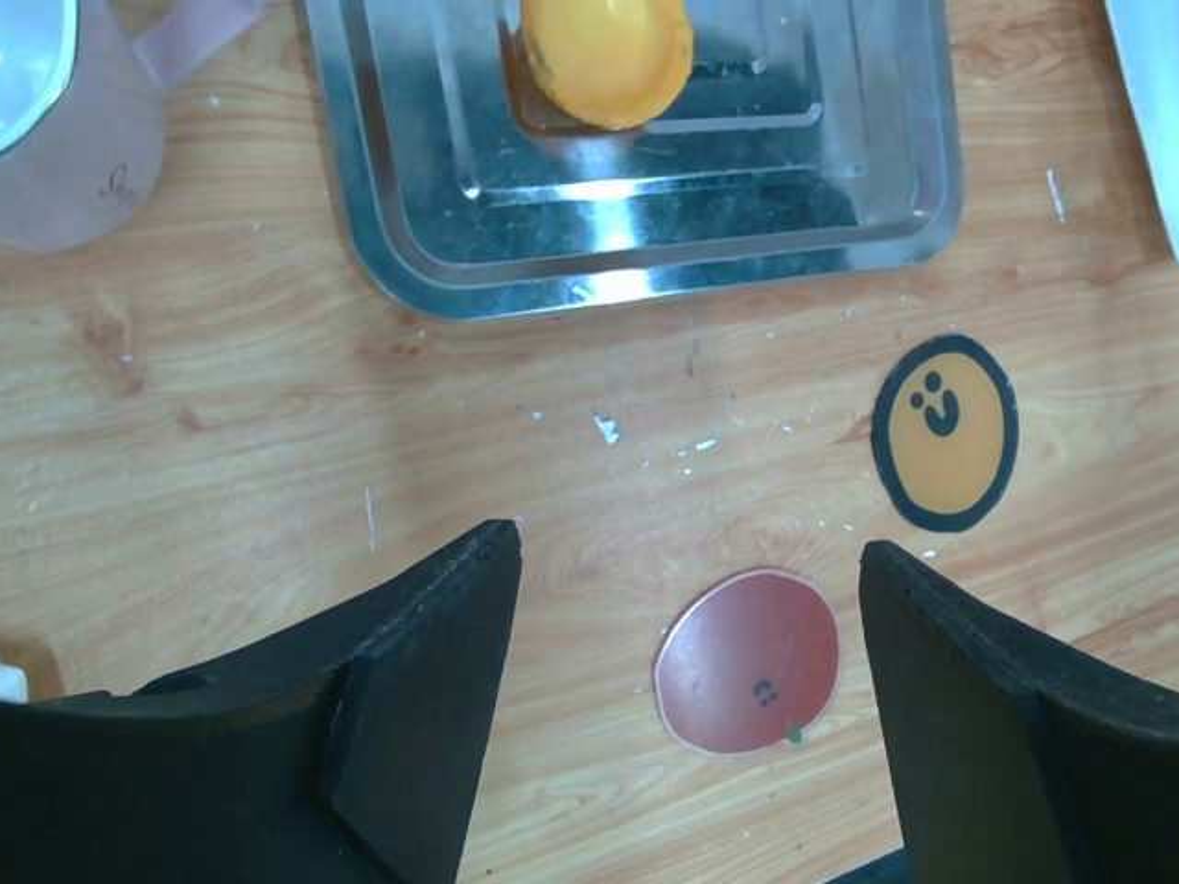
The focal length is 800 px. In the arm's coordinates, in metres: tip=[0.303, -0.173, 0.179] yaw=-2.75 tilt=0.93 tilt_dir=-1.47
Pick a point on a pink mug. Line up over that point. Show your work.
Pink mug: pixel (67, 69)
Spot straight below the gripper: (538, 495)
Gap right in the picture ≈ -0.116 m
Gap up in the picture ≈ 0.092 m
Picture right, in the arm's axes = (cos(yaw), sin(yaw)) = (cos(-2.75), sin(-2.75)) = (-0.924, -0.382)
Picture up, in the arm's axes = (-sin(yaw), cos(yaw)) = (0.382, -0.924)
Move = gap right × picture right + gap up × picture up = -0.116 × (-0.924, -0.382) + 0.092 × (0.382, -0.924) = (0.142, -0.041) m
New position = tip + move = (0.303, -0.173) + (0.142, -0.041) = (0.445, -0.214) m
Length of the move = √(0.142² + (-0.041)²) = 0.148 m
Lined up before moving (within 0.02 m)? 0.148 ≥ 0.02, so no
